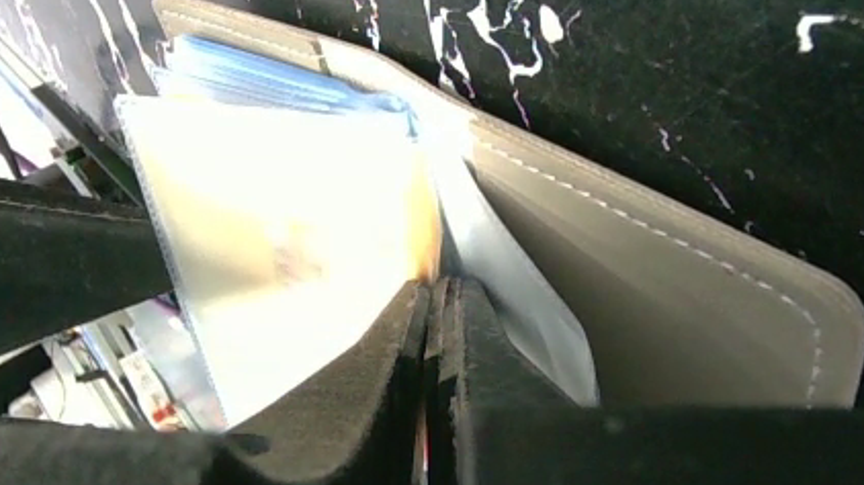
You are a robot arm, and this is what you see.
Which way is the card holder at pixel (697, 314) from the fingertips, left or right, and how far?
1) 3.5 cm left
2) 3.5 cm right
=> 2)
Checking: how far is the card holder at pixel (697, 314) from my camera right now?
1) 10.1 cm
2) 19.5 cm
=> 1)
